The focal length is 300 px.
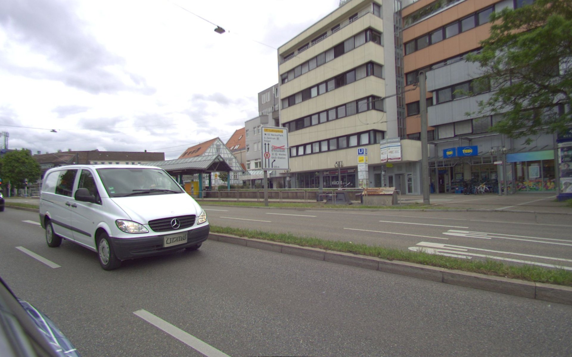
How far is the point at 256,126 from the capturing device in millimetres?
54798

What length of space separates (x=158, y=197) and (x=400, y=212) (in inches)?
523

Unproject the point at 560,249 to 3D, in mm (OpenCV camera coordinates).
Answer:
(5960, 1491, 6347)

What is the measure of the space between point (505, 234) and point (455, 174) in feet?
92.4

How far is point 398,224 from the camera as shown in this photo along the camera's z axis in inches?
424

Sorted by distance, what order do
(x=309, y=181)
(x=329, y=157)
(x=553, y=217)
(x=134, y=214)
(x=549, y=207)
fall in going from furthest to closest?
(x=309, y=181), (x=329, y=157), (x=549, y=207), (x=553, y=217), (x=134, y=214)

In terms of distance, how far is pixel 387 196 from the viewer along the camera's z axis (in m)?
18.5

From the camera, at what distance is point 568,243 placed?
23.1ft

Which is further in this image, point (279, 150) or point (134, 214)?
point (279, 150)

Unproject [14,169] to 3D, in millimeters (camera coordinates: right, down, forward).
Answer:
(-61866, -1798, 68911)

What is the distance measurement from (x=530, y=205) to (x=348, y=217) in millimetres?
10538

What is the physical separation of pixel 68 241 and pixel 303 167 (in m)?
36.0

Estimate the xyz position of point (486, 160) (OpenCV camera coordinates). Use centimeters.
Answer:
(1925, -159, 2796)

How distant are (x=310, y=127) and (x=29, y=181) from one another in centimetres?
7090

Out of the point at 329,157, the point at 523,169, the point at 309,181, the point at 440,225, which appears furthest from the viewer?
the point at 309,181

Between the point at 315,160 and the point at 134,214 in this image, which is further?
the point at 315,160

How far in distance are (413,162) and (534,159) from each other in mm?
10043

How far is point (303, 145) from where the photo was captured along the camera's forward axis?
1684 inches

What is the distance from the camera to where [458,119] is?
30259 mm

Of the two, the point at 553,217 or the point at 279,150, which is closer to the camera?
the point at 553,217

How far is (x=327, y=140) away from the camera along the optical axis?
129 feet

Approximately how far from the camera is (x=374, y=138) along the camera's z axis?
34293 millimetres

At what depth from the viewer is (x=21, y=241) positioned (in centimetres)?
795
